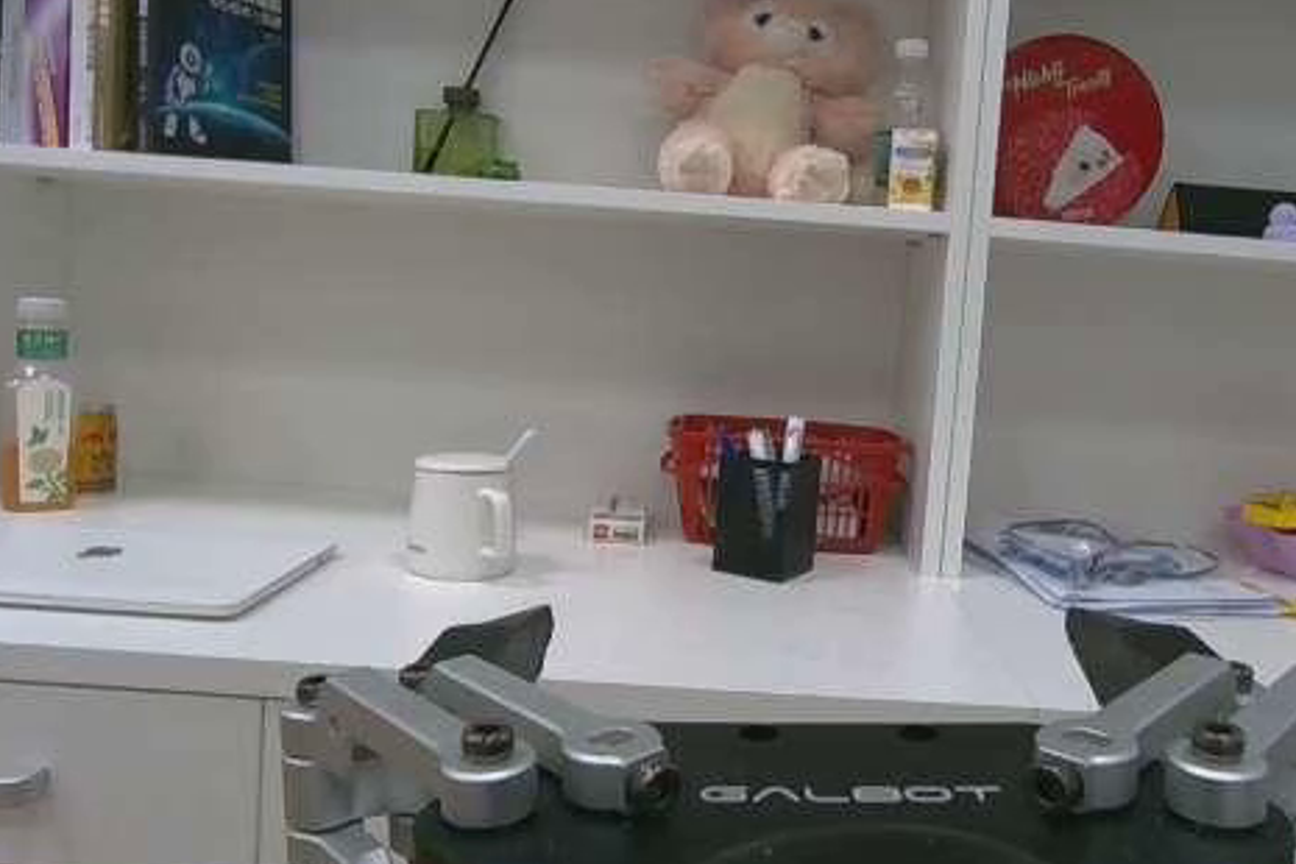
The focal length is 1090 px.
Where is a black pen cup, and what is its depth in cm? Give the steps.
Position in the image: (767, 503)
Opposite edges: (763, 578), (768, 463)
Size in the image = √((768 − 763)² + (578 − 463)²) = 115 px
True size ≈ 10.3 cm
Distance = focal length × true size / size in the image = 1090 × 10.3 / 115 = 97.6 cm
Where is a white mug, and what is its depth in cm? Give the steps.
Position in the image: (458, 525)
Opposite edges: (461, 455), (461, 578)
Size in the image = 578 − 455 = 123 px
True size ≈ 10.2 cm
Distance = focal length × true size / size in the image = 1090 × 10.2 / 123 = 90.4 cm
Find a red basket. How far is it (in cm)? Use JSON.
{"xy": [862, 455], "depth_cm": 109.8}
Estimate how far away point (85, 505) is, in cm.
107.9
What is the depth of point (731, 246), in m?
1.25
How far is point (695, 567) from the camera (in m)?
1.01
